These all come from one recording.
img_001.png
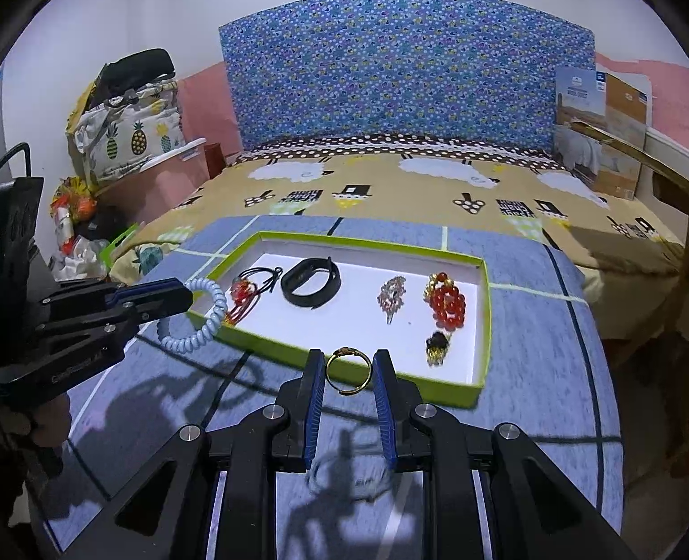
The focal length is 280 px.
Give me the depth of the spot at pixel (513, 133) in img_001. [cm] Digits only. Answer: 102.4
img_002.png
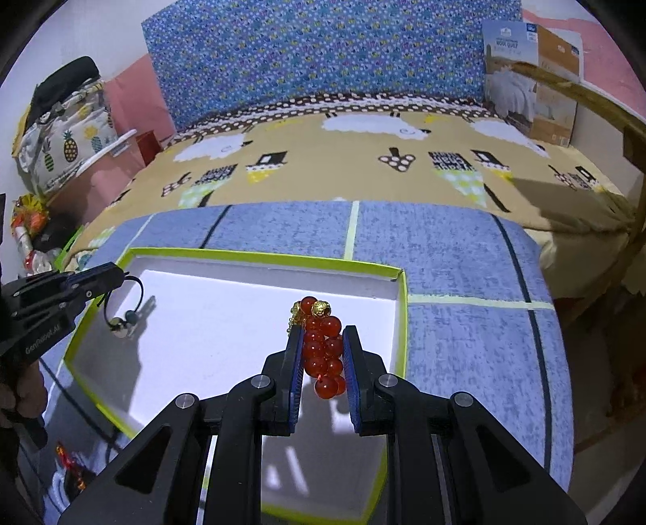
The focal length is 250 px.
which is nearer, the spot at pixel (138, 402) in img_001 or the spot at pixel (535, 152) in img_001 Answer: spot at pixel (138, 402) in img_001
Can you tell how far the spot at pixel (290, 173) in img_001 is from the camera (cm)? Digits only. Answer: 90.1
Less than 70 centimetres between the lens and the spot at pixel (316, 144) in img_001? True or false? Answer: false
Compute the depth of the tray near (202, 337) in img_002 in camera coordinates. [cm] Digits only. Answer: 17.1
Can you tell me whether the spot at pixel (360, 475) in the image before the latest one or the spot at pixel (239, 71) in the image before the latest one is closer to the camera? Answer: spot at pixel (360, 475) in the image before the latest one
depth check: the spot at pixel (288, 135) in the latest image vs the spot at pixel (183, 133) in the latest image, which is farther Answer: spot at pixel (183, 133) in the latest image
